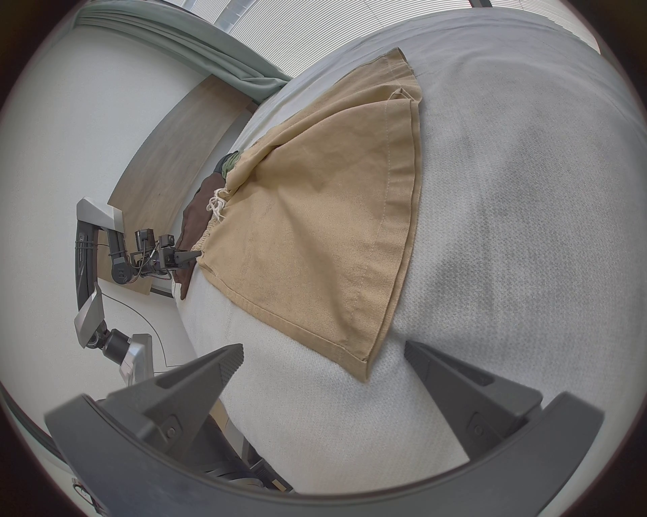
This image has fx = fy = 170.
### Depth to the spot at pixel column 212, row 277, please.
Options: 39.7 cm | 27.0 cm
27.0 cm

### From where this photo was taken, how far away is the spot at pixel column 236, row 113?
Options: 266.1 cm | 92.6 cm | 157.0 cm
92.6 cm

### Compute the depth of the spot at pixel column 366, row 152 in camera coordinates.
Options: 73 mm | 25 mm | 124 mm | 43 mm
124 mm

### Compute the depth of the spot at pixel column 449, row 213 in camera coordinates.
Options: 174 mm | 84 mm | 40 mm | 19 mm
84 mm

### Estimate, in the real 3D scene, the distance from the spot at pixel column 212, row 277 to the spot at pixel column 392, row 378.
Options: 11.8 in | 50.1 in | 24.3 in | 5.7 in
11.8 in

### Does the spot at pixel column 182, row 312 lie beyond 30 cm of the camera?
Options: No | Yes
Yes

